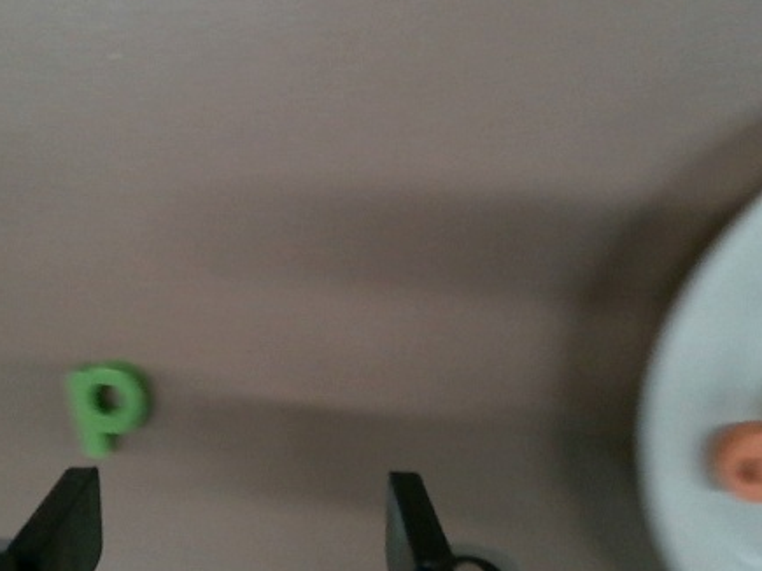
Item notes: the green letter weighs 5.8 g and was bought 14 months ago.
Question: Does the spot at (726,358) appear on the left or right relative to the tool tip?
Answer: right

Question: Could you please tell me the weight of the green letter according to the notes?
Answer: 5.8 g

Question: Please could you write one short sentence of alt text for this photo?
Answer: A green letter P lies on a plain surface near a round white object with an orange item on it.

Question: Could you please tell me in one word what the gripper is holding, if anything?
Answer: Nothing

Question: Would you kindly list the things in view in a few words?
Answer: Green letter P, white round plate-like object, orange object, black gripper fingers

